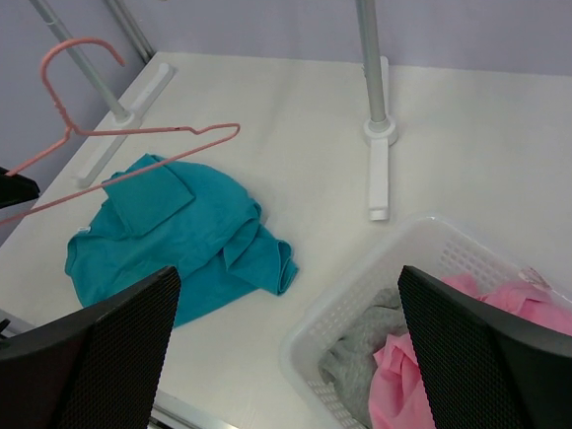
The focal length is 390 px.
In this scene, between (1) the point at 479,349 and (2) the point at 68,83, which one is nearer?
(1) the point at 479,349

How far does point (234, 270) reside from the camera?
0.590 m

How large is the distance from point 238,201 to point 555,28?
569mm

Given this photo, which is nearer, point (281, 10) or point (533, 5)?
point (533, 5)

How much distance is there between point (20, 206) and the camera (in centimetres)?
82.4

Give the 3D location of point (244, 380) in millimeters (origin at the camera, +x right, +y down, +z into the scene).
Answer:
(-56, 223, 511)

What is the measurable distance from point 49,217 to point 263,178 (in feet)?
1.483

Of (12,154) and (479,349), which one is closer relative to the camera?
(479,349)

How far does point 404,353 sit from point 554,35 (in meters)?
0.571

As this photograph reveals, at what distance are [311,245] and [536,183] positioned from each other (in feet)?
1.130

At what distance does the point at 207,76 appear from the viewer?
0.909 m

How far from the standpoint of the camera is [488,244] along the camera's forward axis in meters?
0.421

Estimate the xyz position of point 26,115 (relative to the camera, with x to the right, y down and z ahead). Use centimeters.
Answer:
(-54.0, -20.4, 80.7)

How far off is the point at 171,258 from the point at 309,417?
328 mm

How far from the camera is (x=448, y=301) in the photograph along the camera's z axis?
4.09 inches

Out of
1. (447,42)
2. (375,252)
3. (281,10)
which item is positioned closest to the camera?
(375,252)

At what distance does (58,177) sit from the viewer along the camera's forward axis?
0.845 m

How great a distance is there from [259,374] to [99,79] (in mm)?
644

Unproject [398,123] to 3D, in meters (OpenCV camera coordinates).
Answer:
(0.201, -0.161, 0.687)

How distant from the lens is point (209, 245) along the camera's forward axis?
2.003ft

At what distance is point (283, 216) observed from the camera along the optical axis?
640 mm

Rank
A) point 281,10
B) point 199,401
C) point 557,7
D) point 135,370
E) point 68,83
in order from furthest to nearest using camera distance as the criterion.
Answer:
point 68,83
point 281,10
point 557,7
point 199,401
point 135,370

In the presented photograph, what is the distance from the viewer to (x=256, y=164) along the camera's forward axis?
2.357 feet
